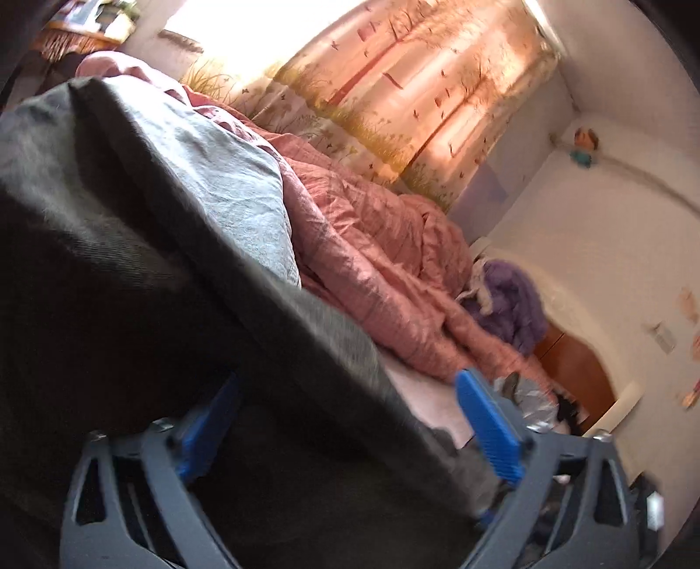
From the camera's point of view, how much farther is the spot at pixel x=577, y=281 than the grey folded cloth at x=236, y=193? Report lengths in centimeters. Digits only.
92.5
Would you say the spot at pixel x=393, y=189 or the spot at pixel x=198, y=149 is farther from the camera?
spot at pixel x=393, y=189
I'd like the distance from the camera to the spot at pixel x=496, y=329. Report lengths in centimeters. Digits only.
79.3
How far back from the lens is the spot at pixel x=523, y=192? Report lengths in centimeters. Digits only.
156.2
